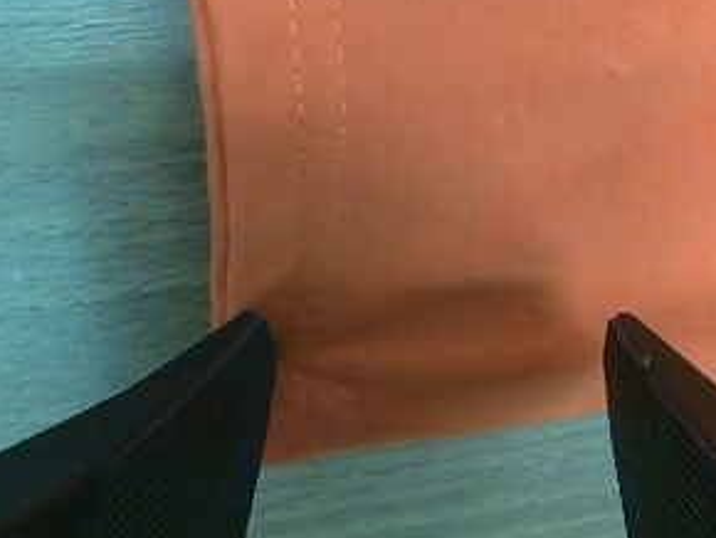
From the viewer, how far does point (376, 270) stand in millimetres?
152

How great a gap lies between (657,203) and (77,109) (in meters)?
0.091

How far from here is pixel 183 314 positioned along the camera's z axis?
0.157 m

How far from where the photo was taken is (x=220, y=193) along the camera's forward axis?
0.147 m

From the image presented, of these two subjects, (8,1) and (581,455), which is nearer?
(8,1)

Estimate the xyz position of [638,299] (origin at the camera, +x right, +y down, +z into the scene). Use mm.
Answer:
(48, 5, 162)

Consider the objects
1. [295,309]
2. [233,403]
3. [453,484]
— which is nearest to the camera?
[233,403]

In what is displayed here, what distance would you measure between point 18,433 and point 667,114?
0.379ft

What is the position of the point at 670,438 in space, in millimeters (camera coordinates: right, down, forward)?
(32, 17, 97)

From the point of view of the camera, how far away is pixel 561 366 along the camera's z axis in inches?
6.49

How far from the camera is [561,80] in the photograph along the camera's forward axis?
14.6 cm

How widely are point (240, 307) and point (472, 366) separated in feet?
0.130

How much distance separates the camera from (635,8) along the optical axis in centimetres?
14.4

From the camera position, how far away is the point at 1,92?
0.141 meters

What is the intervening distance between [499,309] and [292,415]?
0.124ft

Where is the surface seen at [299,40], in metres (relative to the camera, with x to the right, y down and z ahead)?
(-0.008, -0.033, 0.140)

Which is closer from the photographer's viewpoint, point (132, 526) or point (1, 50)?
point (132, 526)

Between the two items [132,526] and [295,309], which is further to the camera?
[295,309]

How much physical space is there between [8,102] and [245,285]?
4.3 centimetres

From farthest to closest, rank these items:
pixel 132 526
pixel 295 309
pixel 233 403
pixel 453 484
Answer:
pixel 453 484 → pixel 295 309 → pixel 233 403 → pixel 132 526

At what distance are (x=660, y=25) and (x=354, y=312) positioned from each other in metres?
0.066

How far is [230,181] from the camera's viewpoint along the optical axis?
146 mm

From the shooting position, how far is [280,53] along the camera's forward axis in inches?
5.51
